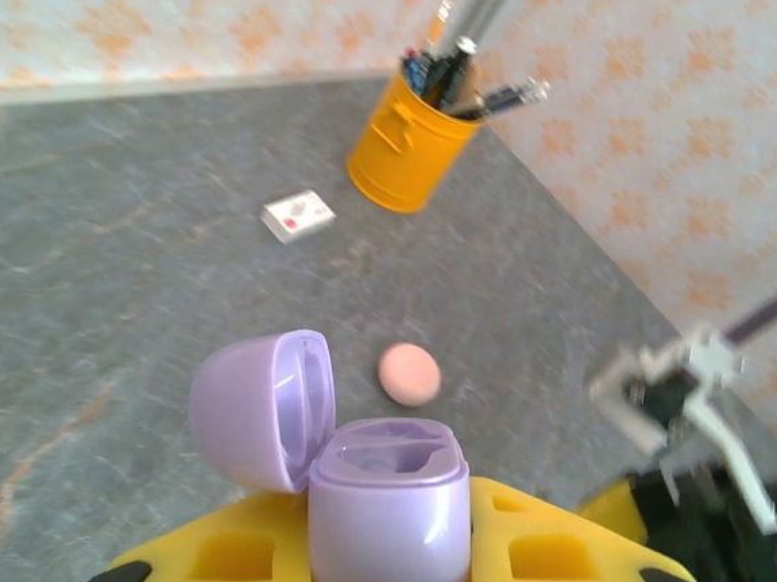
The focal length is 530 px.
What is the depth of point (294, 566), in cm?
6.4
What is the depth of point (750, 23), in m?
0.55
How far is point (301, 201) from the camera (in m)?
0.45
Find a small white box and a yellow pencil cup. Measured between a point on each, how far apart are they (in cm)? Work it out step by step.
Small white box: at (294, 216), depth ≈ 44.0 cm
Yellow pencil cup: at (402, 155), depth ≈ 47.5 cm
Offset in the image plane ≈ 10.9 cm
Depth offset = 47.5 - 44.0 = 3.5 cm
Straight-line distance = √(offset in the image plane² + depth offset²) = √(10.9² + 3.5²) = 11.4 cm
